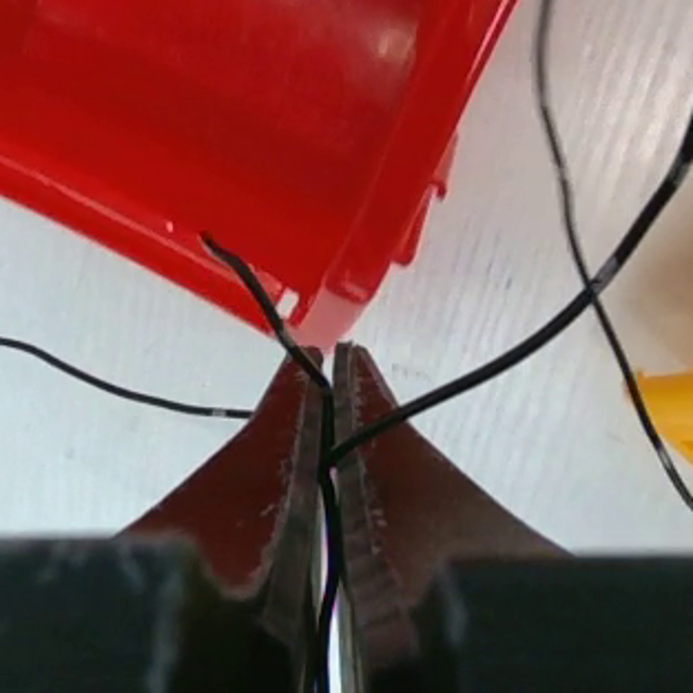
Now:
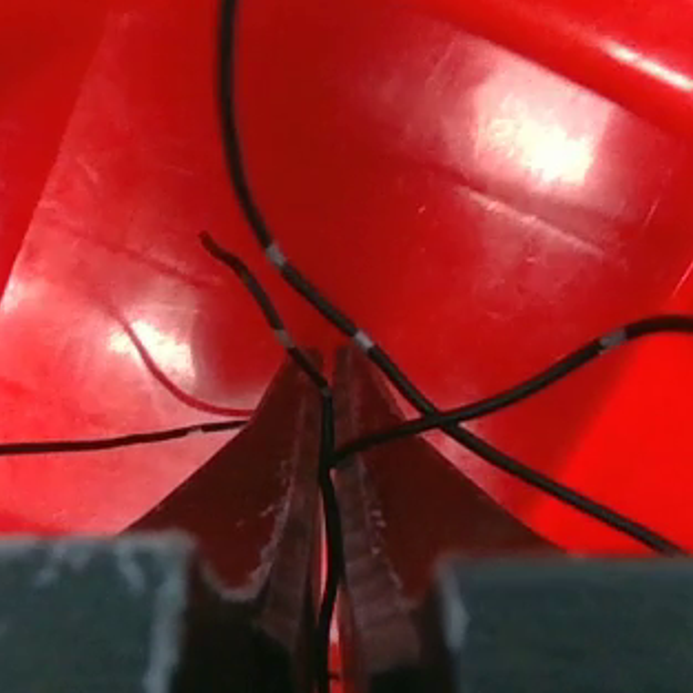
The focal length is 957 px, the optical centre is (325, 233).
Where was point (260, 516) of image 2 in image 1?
on the gripper
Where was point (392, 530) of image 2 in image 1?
on the gripper
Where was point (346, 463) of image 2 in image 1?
on the gripper
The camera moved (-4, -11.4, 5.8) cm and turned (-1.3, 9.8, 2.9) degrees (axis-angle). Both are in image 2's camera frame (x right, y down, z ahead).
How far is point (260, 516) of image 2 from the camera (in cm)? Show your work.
Match in image 1: it moves with the camera, so can't triangulate
Depth by eye ≈ 8.0 cm
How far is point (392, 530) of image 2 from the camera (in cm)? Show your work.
Match in image 1: it moves with the camera, so can't triangulate
Depth by eye ≈ 7.6 cm
